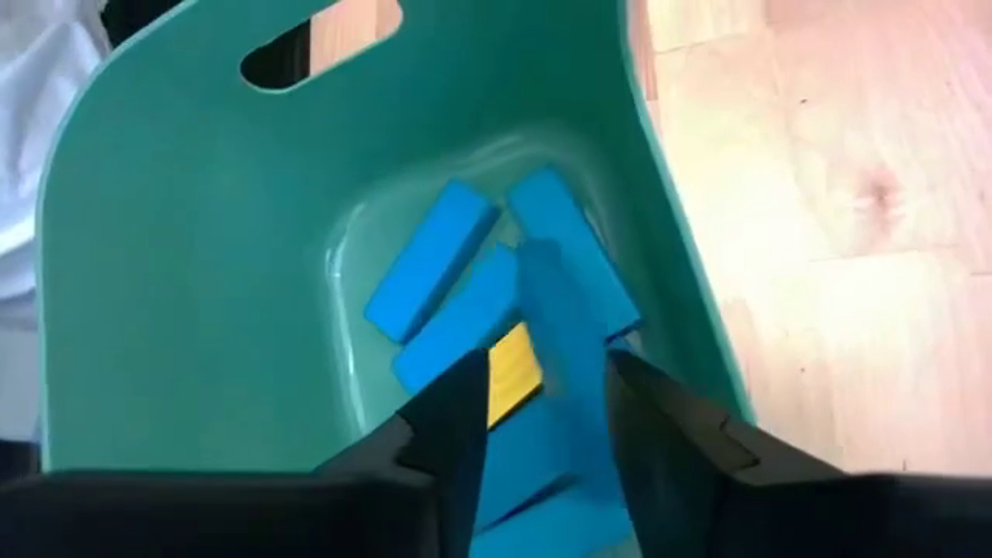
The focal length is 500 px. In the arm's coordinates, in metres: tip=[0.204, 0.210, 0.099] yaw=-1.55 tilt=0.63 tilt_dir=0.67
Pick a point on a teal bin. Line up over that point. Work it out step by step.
Teal bin: pixel (239, 196)
Where the gripper would land: (631, 358)
Gap right in the image ≈ -0.143 m
Gap up in the image ≈ 0.065 m
Image right, in the arm's axes = (cos(yaw), sin(yaw)) = (cos(-1.55), sin(-1.55)) = (0.021, -1.000)
Image up, in the arm's axes = (-sin(yaw), cos(yaw)) = (1.000, 0.021)
Move = gap right × image right + gap up × image up = -0.143 × (0.021, -1.000) + 0.065 × (1.000, 0.021) = (0.062, 0.144) m
Goal = tip + move = (0.204, 0.210) + (0.062, 0.144) = (0.266, 0.354) m
Distance to move = √(0.062² + 0.144²) = 0.157 m
Lined up to begin with (within 0.02 m)? 0.157 ≥ 0.02, so no
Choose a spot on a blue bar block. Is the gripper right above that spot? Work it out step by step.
Blue bar block: pixel (436, 256)
Where the gripper would land: (631, 358)
Gap right in the image ≈ -0.078 m
Gap up in the image ≈ 0.044 m
Image right, in the arm's axes = (cos(yaw), sin(yaw)) = (cos(-1.55), sin(-1.55)) = (0.021, -1.000)
Image up, in the arm's axes = (-sin(yaw), cos(yaw)) = (1.000, 0.021)
Move = gap right × image right + gap up × image up = -0.078 × (0.021, -1.000) + 0.044 × (1.000, 0.021) = (0.042, 0.079) m
Goal = tip + move = (0.204, 0.210) + (0.042, 0.079) = (0.246, 0.289) m
Distance to move = √(0.042² + 0.079²) = 0.089 m
Lined up (within 0.02 m)? 0.089 ≥ 0.02, so no
